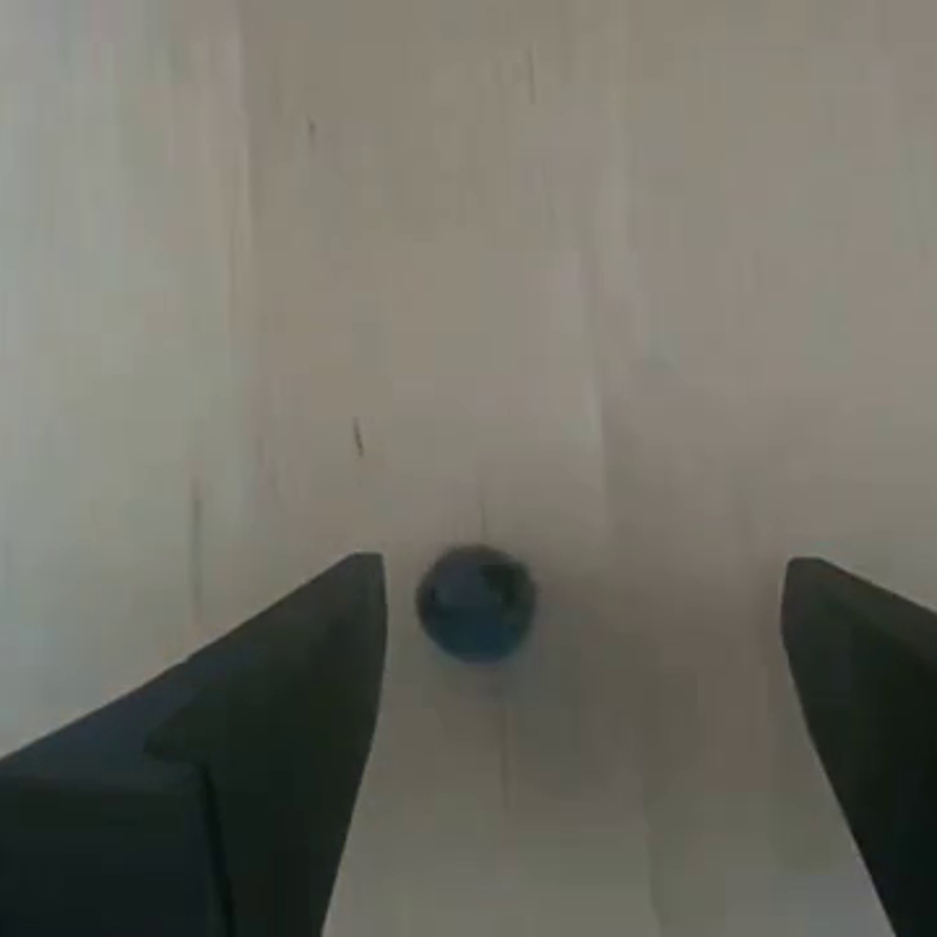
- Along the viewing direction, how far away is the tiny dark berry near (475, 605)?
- 4.4 in
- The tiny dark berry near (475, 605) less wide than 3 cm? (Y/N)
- Y
